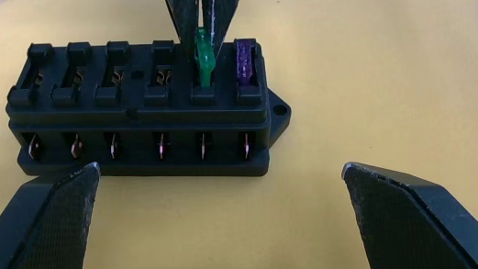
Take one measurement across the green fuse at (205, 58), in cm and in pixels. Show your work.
Actual size ≈ 1.9 cm
Edges: (205, 28), (205, 87)
Size in the image = 87 - 28 = 59 px
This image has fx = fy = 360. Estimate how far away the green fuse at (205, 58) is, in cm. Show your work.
Distance from the camera = focal length · actual size / size in the image = 360 · 1.9 / 59 = 11.6 cm
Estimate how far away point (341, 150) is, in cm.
13.6
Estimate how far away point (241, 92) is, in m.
0.111
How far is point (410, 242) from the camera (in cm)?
7.2
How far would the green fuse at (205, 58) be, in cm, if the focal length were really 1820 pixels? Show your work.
Distance from the camera = focal length · actual size / size in the image = 1820 · 1.9 / 59 = 58.6 cm
